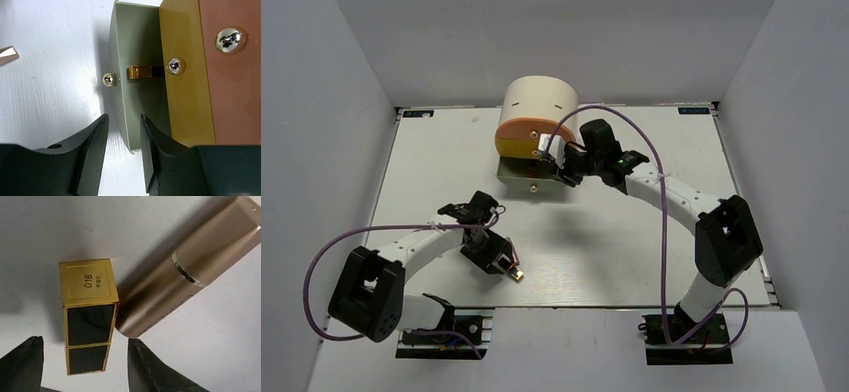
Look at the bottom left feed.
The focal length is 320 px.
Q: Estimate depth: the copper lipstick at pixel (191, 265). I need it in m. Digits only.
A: 0.127
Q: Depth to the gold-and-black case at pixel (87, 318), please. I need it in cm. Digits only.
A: 13.1
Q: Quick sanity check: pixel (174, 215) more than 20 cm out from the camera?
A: no
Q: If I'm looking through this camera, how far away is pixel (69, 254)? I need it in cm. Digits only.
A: 13.0
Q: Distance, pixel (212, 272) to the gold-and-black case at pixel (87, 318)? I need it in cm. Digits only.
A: 5.3
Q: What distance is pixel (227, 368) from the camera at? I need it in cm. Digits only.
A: 29.4
